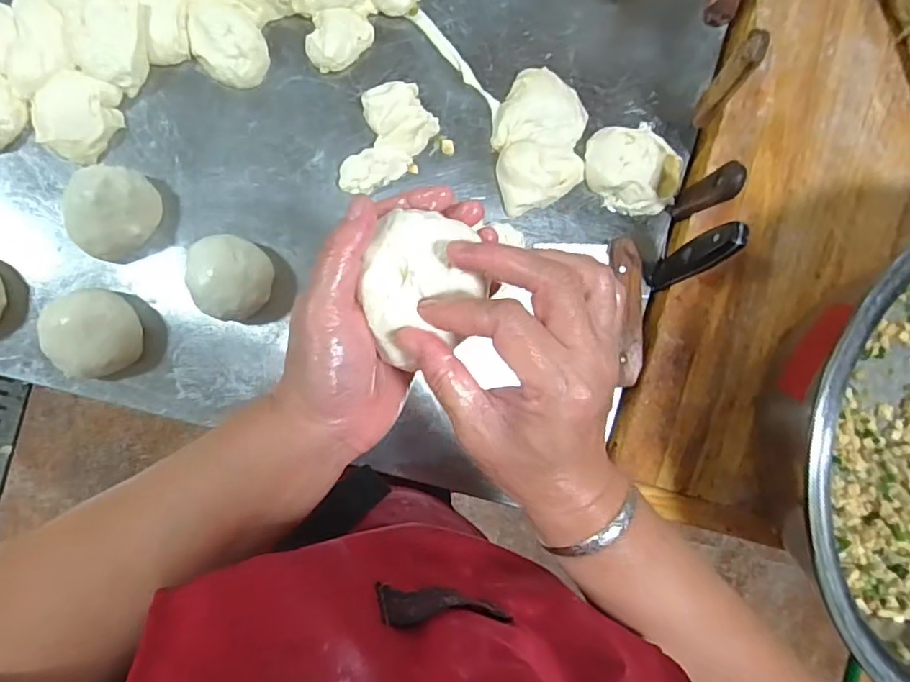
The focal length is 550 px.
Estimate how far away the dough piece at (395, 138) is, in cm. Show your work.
Opposite edges: (387, 82), (387, 186)
Actual size ≈ 9.9 cm
Size in pixels = 186 − 82 = 104 px
Distance = focal length × actual size ÷ size in pixels = 550 × 9.9 ÷ 104 = 52.4 cm
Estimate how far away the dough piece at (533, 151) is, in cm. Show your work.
Opposite edges: (533, 68), (520, 215)
Actual size ≈ 14.5 cm
Size in pixels = √((533 − 520)² + (215 − 68)²) = 148 px
Distance = focal length × actual size ÷ size in pixels = 550 × 14.5 ÷ 148 = 53.9 cm
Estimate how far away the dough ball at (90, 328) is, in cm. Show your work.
Opposite edges: (37, 332), (143, 332)
Actual size ≈ 9.5 cm
Size in pixels = 143 − 37 = 106 px
Distance = focal length × actual size ÷ size in pixels = 550 × 9.5 ÷ 106 = 49.3 cm
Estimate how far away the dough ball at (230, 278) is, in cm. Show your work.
Opposite edges: (184, 277), (275, 277)
Actual size ≈ 8.3 cm
Size in pixels = 275 − 184 = 91 px
Distance = focal length × actual size ÷ size in pixels = 550 × 8.3 ÷ 91 = 50.2 cm
